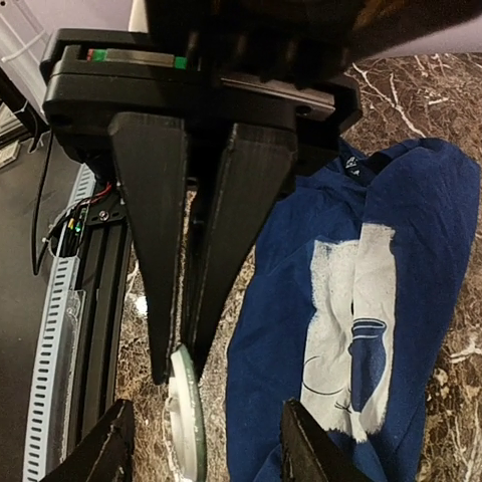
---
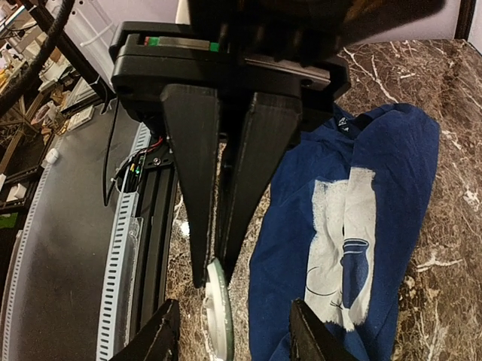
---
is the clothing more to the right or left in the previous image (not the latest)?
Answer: right
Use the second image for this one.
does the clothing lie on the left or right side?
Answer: right
